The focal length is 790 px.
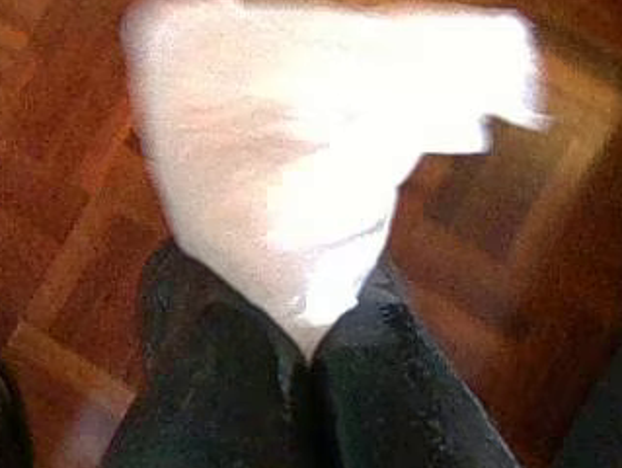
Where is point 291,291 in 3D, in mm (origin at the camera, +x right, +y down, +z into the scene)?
(-2, 5, 71)

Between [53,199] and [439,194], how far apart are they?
34.6 centimetres

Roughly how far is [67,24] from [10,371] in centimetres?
31.8

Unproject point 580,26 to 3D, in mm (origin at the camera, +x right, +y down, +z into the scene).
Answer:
(236, -183, 701)

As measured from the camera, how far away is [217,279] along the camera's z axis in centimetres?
7.0

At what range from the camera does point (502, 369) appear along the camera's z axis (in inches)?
27.77

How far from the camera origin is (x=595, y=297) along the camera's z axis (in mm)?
701

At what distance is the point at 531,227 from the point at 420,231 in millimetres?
97

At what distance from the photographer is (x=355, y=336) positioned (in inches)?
2.65

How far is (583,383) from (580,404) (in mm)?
19

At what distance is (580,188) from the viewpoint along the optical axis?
0.703m

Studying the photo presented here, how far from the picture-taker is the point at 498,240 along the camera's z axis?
70.6cm

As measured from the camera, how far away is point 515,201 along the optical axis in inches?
27.78

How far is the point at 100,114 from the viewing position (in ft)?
2.277

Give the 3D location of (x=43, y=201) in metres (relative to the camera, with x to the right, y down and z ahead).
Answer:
(-0.241, -0.029, 0.695)

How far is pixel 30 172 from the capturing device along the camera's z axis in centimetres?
69.6
